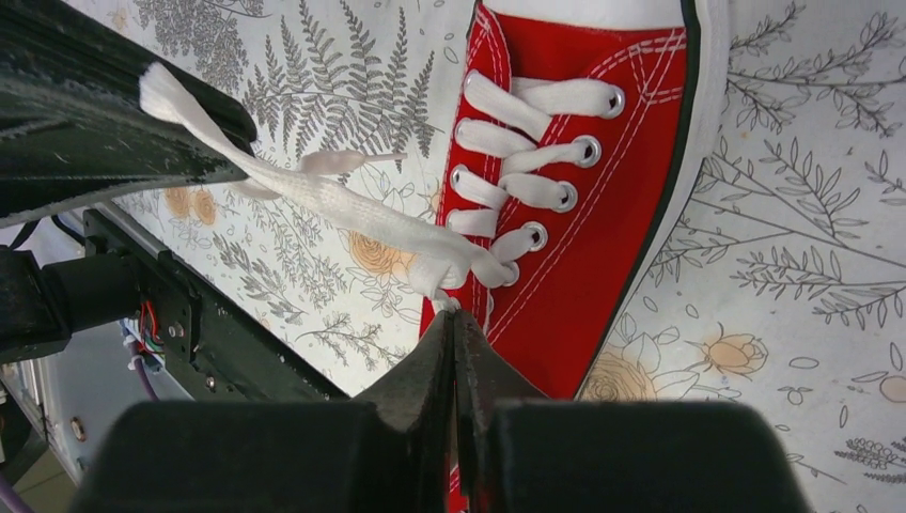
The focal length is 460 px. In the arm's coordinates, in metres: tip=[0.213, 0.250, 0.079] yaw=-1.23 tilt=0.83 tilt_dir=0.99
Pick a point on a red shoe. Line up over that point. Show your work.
Red shoe: pixel (590, 111)
Where the gripper would land: (481, 304)
Error right in the picture ≈ 0.031 m
Error up in the picture ≈ 0.063 m
Picture right, in the arm's axes = (cos(yaw), sin(yaw)) = (cos(-1.23), sin(-1.23)) = (0.334, -0.942)
Picture up, in the arm's axes = (-sin(yaw), cos(yaw)) = (0.942, 0.334)
Move = error right * picture right + error up * picture up = 0.031 * (0.334, -0.942) + 0.063 * (0.942, 0.334) = (0.070, -0.008) m
Goal = tip + move = (0.213, 0.250) + (0.070, -0.008) = (0.283, 0.242) m
Distance to move = sqrt(0.070^2 + (-0.008)^2) = 0.070 m
Lined up before the move (within 0.02 m)? 0.070 >= 0.02, so no
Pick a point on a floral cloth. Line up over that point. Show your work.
Floral cloth: pixel (763, 325)
Where the gripper would land: (481, 304)
Error right in the picture ≈ 0.085 m
Error up in the picture ≈ -0.010 m
Picture right, in the arm's axes = (cos(yaw), sin(yaw)) = (cos(-1.23), sin(-1.23)) = (0.334, -0.942)
Picture up, in the arm's axes = (-sin(yaw), cos(yaw)) = (0.942, 0.334)
Move = error right * picture right + error up * picture up = 0.085 * (0.334, -0.942) + (-0.010) * (0.942, 0.334) = (0.019, -0.083) m
Goal = tip + move = (0.213, 0.250) + (0.019, -0.083) = (0.232, 0.167) m
Distance to move = sqrt(0.019^2 + (-0.083)^2) = 0.085 m
Lined up before the move (within 0.02 m)? 0.085 >= 0.02, so no
